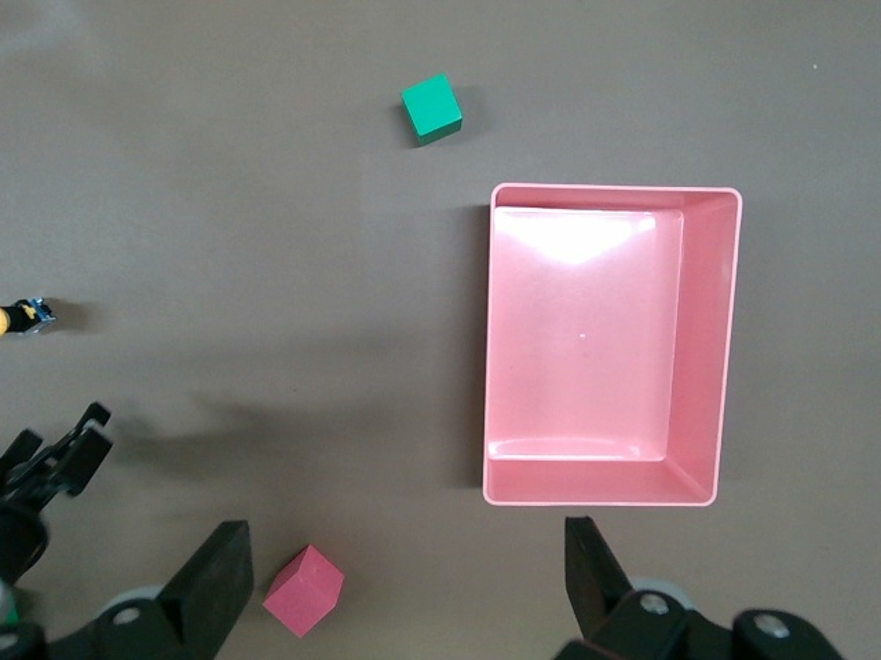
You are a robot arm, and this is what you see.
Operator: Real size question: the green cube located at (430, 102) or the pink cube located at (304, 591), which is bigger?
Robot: the pink cube
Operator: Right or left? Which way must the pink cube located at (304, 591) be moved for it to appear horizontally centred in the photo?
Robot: right
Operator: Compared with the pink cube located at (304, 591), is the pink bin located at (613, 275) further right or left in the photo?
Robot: right
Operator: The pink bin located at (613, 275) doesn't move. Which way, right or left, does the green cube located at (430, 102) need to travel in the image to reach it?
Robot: right
